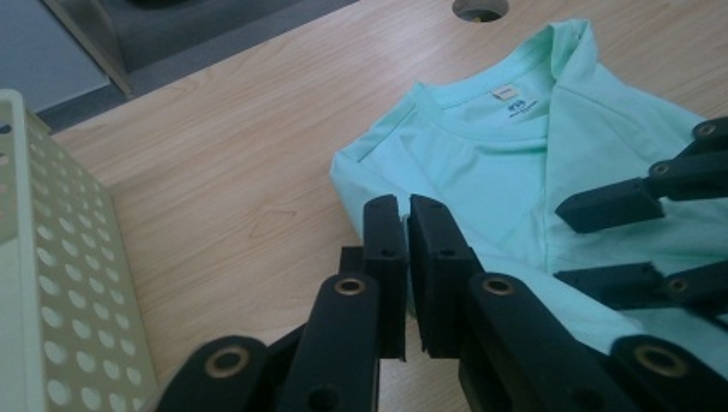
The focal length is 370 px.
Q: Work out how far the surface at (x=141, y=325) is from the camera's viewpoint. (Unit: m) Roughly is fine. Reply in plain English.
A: The surface at (x=141, y=325) appears at a camera distance of 0.20 meters.
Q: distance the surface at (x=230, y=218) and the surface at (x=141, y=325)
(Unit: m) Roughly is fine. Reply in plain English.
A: Between the surface at (x=230, y=218) and the surface at (x=141, y=325), the distance is 0.08 meters.
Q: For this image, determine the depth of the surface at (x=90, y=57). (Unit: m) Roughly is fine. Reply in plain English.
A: The distance between the lens and the surface at (x=90, y=57) is 1.13 meters.
